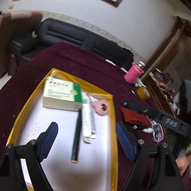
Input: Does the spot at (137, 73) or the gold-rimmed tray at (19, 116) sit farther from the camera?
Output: The spot at (137, 73) is the more distant one.
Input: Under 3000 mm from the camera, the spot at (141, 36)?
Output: yes
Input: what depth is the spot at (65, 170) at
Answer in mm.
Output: It's roughly 129 mm from the lens.
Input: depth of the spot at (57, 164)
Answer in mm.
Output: The spot at (57, 164) sits about 129 mm away.
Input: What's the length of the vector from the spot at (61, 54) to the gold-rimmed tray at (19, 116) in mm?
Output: Around 397 mm.
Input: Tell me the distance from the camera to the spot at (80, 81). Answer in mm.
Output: Somewhere near 289 mm.
